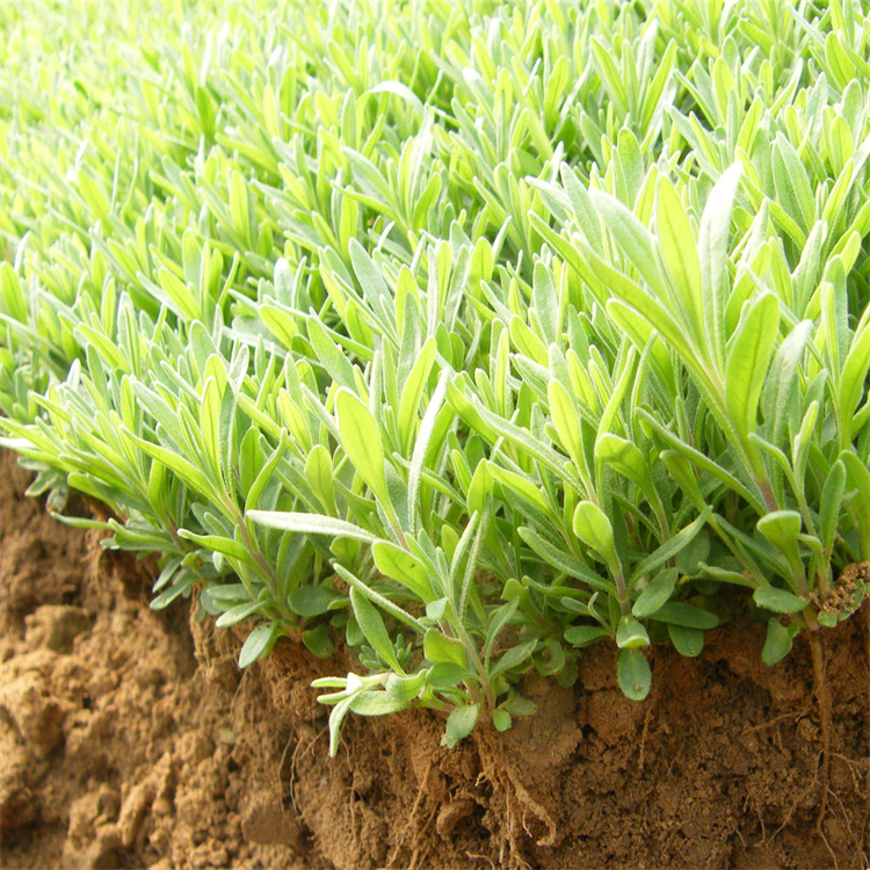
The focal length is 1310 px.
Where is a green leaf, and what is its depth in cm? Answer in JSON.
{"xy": [717, 255], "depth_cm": 24.3}
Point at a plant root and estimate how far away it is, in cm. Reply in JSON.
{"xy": [824, 725], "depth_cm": 28.7}
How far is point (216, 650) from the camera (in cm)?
36.9
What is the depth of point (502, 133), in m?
0.376
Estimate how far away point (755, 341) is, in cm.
24.1
